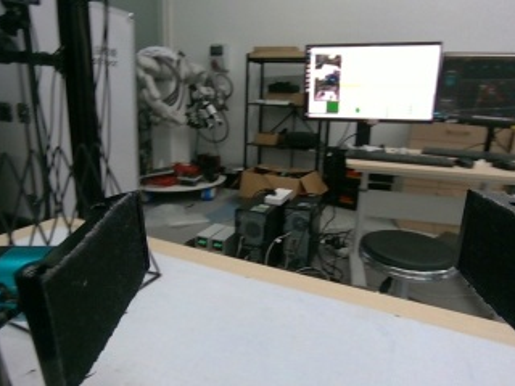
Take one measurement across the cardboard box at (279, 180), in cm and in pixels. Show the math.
True size ≈ 66.1 cm
Opposite edges: (242, 180), (322, 180)
Apparent size = 322 - 242 = 80 px
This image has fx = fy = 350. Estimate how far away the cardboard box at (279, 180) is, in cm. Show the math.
Depth = focal length × true size / apparent size = 350 × 66.1 / 80 = 289.2 cm
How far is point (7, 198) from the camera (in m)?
2.172
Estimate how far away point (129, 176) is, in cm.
238.7
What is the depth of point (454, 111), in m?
1.653
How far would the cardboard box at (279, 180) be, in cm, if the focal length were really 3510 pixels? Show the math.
Depth = focal length × true size / apparent size = 3510 × 66.1 / 80 = 2900.1 cm
